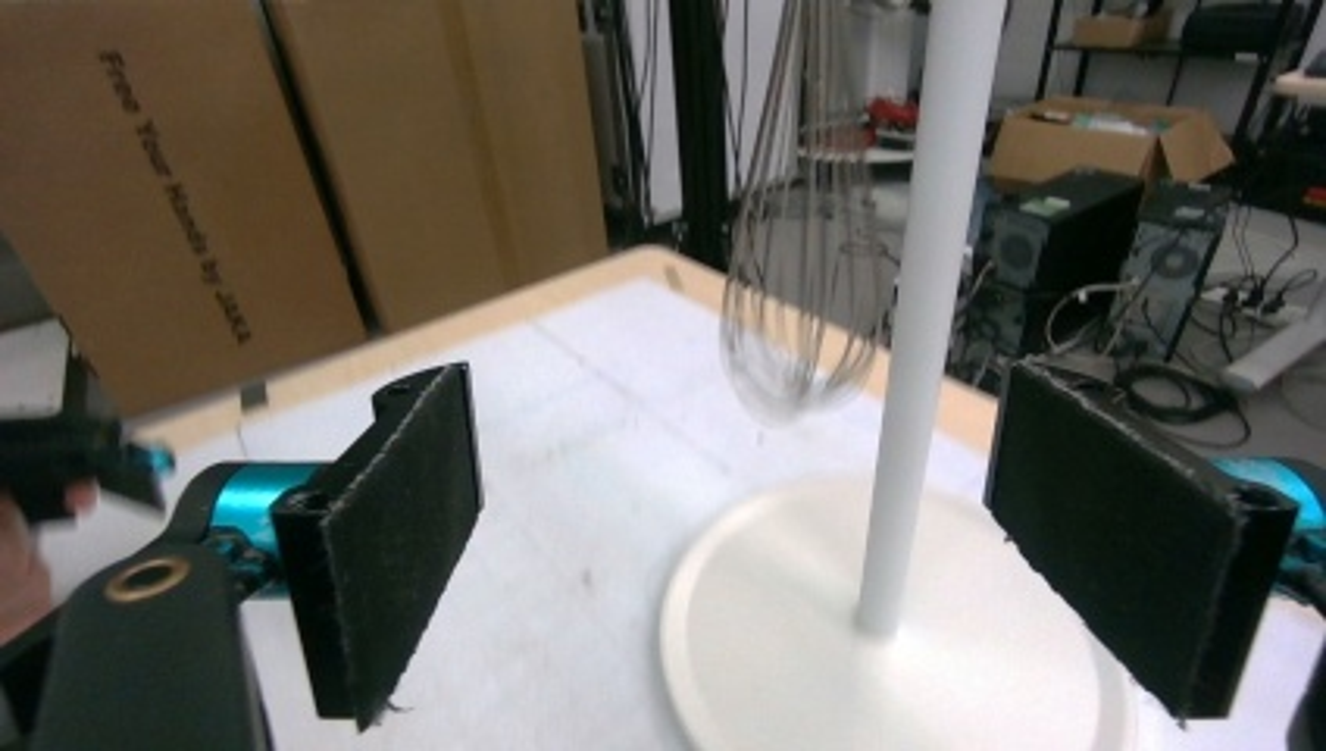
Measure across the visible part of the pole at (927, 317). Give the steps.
Real size ≈ 1.9 cm
Edges: (896, 312), (952, 321)
Apparent size = √((952 - 896)² + (321 - 312)²) = 57 px
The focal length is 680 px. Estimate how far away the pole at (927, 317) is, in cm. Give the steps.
Depth = focal length × real size / apparent size = 680 × 1.9 / 57 = 22.7 cm
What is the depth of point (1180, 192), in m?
1.61
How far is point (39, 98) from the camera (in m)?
1.41
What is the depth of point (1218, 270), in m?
2.02
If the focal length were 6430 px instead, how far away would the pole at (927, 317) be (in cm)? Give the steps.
Depth = focal length × real size / apparent size = 6430 × 1.9 / 57 = 214.3 cm
